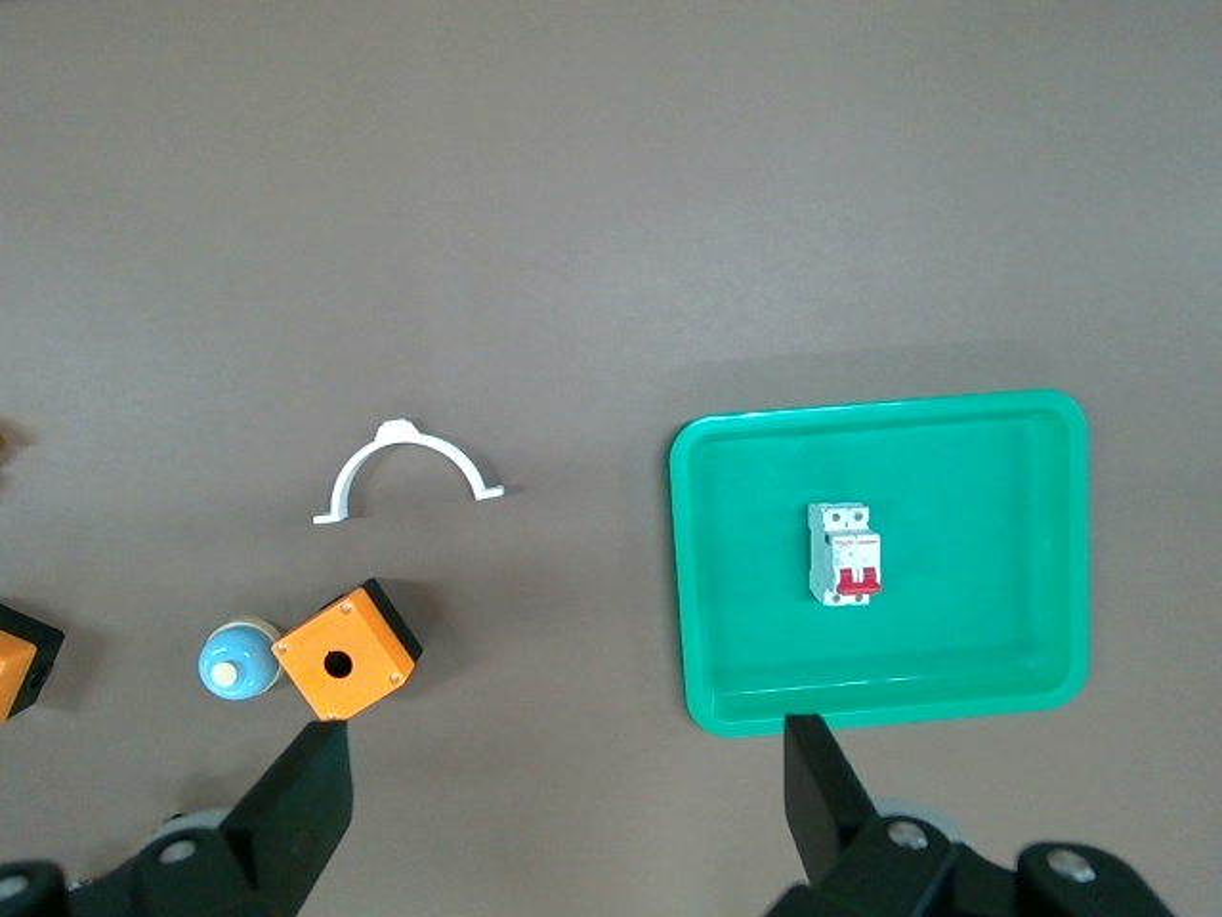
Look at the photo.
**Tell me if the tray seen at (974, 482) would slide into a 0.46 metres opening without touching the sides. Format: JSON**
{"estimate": true}

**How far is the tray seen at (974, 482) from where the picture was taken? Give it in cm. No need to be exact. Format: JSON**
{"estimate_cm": 60}

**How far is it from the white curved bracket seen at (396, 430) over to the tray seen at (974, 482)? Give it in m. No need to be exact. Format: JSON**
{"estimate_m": 0.47}

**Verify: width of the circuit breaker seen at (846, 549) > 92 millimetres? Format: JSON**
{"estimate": false}

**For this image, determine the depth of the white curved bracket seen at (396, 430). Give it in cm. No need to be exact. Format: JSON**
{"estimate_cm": 58}

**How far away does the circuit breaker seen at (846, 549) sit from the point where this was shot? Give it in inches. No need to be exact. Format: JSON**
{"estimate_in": 21}

